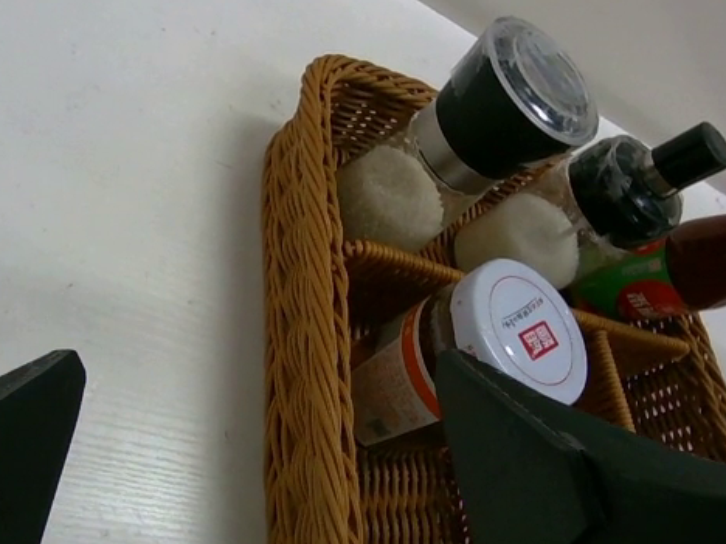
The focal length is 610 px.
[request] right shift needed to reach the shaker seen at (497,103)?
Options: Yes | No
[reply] Yes
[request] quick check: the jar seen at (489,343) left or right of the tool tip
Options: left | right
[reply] right
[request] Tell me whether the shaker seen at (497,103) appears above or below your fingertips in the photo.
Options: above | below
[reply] above
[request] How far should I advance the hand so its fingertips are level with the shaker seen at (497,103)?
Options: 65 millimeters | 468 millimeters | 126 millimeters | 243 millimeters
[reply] 126 millimeters
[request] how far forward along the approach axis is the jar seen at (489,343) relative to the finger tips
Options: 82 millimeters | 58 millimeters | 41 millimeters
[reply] 41 millimeters
